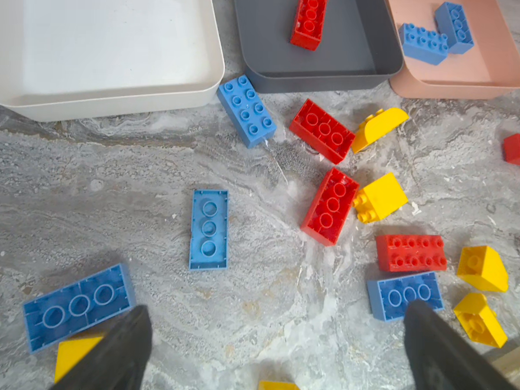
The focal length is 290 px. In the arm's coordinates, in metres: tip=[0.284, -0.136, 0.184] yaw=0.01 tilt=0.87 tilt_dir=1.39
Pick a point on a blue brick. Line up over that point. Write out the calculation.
Blue brick: pixel (208, 229)
Going straight down, the gripper lands at: (229, 295)
Gap right in the picture ≈ -0.023 m
Gap up in the picture ≈ 0.049 m
Picture right, in the arm's axes = (cos(yaw), sin(yaw)) = (cos(0.01), sin(0.01)) = (1.000, 0.010)
Picture up, in the arm's axes = (-sin(yaw), cos(yaw)) = (-0.010, 1.000)
Move = gap right · picture right + gap up · picture up = -0.023 · (1.000, 0.010) + 0.049 · (-0.010, 1.000) = (-0.023, 0.049) m
New position = tip + move = (0.284, -0.136) + (-0.023, 0.049) = (0.261, -0.087) m
Distance to move = √((-0.023)² + 0.049²) = 0.054 m
Lined up already (within 0.02 m)? 0.054 ≥ 0.02, so no
